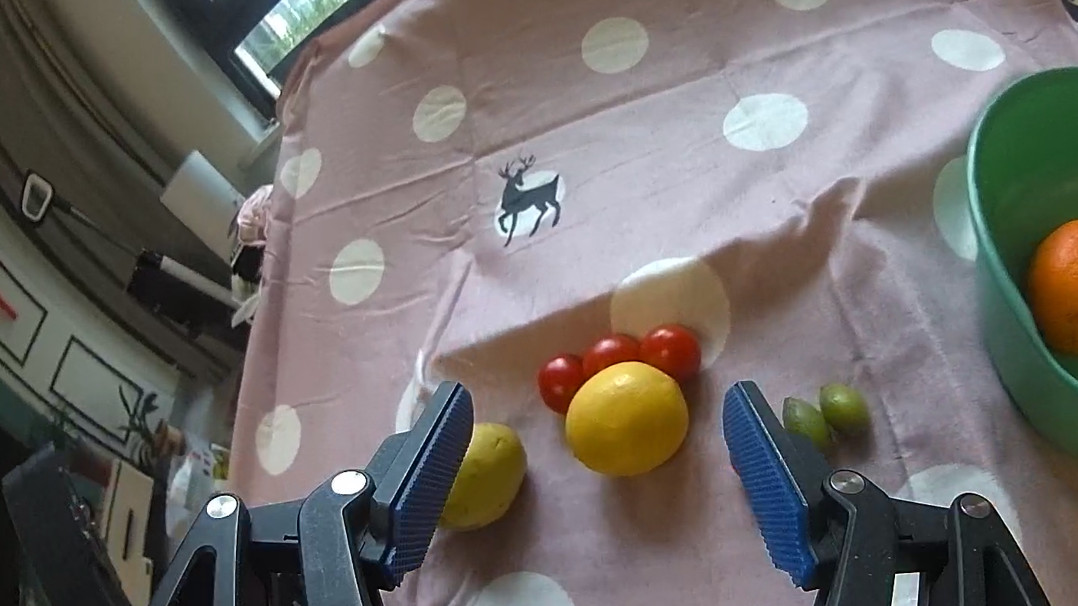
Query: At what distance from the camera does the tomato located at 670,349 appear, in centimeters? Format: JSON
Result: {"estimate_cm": 21.9}
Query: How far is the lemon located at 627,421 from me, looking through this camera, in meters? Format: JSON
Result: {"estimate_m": 0.186}
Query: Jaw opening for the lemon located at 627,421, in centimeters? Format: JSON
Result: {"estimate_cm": 5.2}
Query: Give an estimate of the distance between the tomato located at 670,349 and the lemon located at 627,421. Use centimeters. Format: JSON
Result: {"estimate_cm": 4.6}
